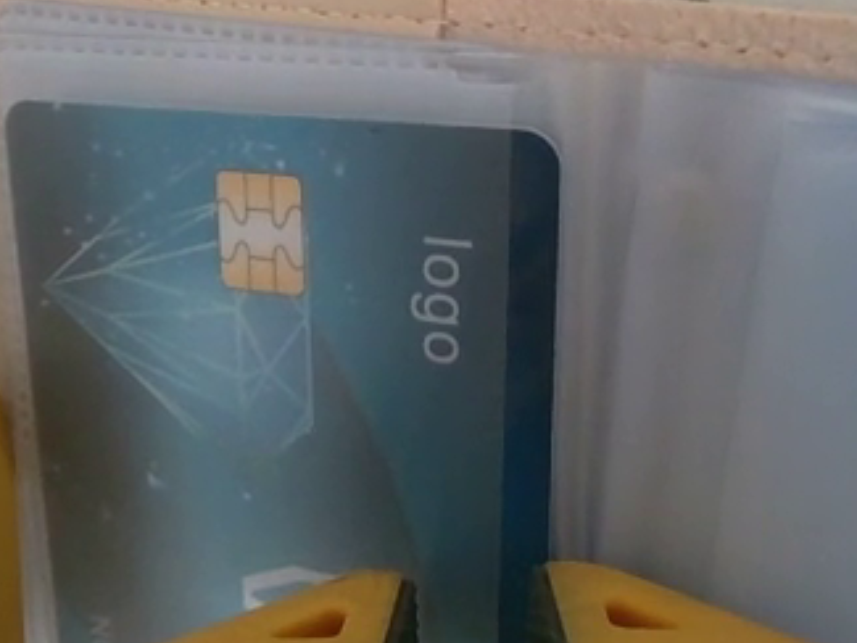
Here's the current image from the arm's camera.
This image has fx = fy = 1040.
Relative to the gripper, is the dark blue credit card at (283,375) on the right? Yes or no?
No.

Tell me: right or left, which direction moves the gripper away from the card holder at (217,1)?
right

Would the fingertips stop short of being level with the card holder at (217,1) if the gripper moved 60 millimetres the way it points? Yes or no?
No.

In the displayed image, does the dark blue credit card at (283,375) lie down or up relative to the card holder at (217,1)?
down

